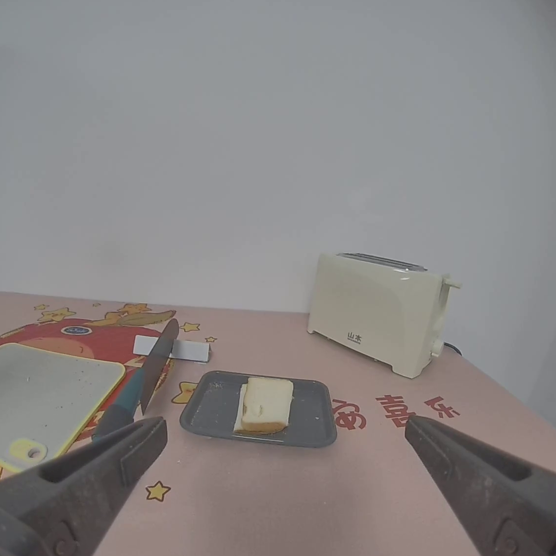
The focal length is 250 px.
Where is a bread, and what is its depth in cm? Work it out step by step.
Position in the image: (264, 396)
Edges: (239, 402), (289, 410)
Span in the image = √((289 − 239)² + (410 − 402)²) = 51 px
Real span ≈ 5.3 cm
Depth = focal length × real span / span in the image = 250 × 5.3 / 51 = 26.0 cm
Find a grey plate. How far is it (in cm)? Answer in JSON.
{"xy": [208, 415], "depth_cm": 25.6}
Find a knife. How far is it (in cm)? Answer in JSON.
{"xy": [139, 389], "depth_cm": 20.4}
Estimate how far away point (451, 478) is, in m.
0.063
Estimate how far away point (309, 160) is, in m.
0.533
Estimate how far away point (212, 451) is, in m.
0.210
